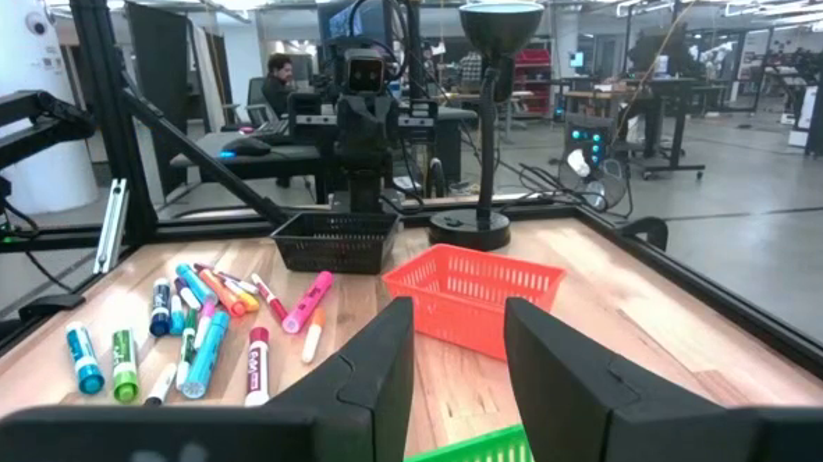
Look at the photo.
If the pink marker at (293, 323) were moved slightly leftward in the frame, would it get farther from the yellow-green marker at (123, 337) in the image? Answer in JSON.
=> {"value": "no"}
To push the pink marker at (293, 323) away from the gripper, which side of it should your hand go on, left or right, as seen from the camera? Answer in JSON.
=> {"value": "right"}
